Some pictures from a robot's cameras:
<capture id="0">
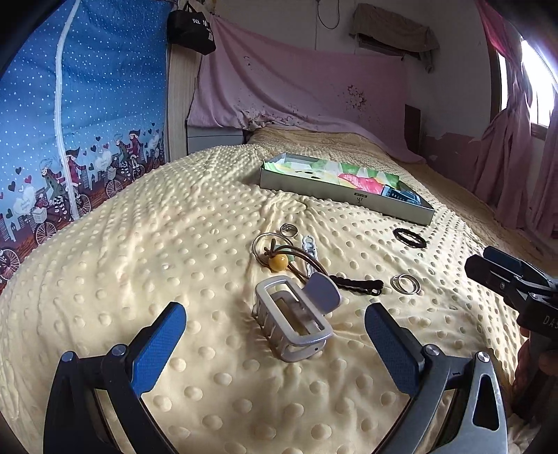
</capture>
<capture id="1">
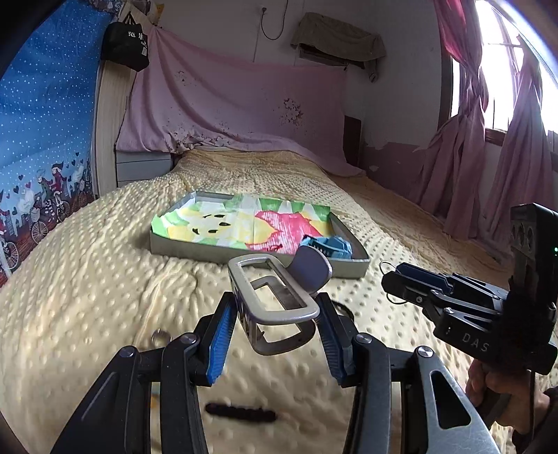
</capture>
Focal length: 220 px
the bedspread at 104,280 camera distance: 21.5cm.
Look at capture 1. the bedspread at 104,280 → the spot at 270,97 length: 171.3cm.
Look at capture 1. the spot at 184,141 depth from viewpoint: 116.3cm.
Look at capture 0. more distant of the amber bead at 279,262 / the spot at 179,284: The amber bead at 279,262.
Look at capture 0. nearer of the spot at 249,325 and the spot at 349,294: The spot at 249,325.
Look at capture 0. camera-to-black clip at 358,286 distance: 19.6cm.
